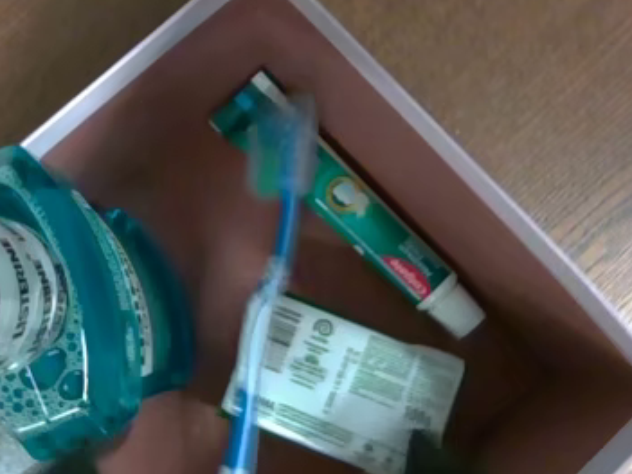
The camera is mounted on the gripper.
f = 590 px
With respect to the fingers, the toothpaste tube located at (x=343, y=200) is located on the right.
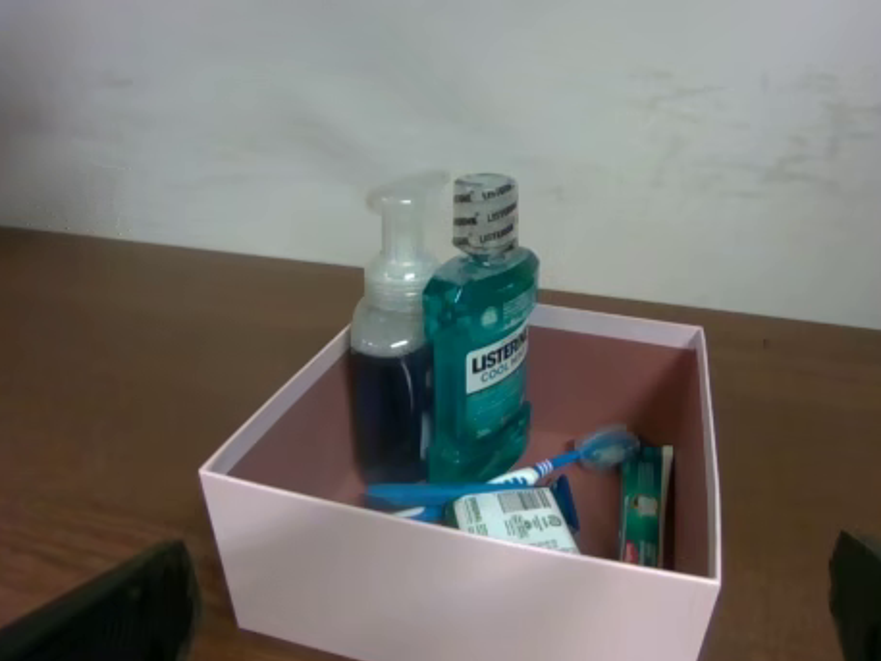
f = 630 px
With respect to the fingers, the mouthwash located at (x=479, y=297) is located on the left.
